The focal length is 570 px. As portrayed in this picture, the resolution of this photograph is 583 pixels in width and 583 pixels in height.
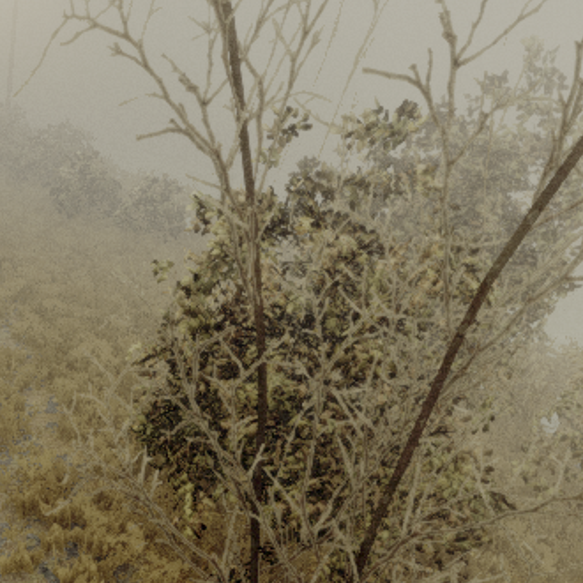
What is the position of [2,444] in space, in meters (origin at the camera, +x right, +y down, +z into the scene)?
(-4.73, 2.51, 8.75)

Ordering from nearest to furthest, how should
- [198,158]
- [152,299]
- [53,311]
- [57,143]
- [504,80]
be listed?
[504,80]
[53,311]
[152,299]
[57,143]
[198,158]

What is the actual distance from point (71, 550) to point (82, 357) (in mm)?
5693

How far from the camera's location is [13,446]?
8655 millimetres

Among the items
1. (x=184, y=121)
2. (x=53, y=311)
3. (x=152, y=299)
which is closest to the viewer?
(x=184, y=121)

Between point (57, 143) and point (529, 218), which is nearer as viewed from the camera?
point (529, 218)

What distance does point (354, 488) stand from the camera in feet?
13.8

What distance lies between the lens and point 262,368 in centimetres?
437

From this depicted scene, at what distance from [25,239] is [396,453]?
16.3m

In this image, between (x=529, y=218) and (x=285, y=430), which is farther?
(x=285, y=430)

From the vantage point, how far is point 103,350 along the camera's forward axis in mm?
11921

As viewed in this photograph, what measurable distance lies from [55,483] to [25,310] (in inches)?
285

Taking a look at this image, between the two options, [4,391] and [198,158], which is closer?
[4,391]

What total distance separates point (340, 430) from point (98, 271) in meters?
13.3

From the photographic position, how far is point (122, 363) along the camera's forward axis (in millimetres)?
12452

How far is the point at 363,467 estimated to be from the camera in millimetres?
4202

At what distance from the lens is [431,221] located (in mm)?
5867

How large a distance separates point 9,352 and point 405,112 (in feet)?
28.5

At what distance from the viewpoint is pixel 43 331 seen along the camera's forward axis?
1284cm

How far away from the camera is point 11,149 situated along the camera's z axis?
31553mm

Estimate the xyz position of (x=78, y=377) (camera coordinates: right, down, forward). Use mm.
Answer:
(-4359, 1773, 11133)

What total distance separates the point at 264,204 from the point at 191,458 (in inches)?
130
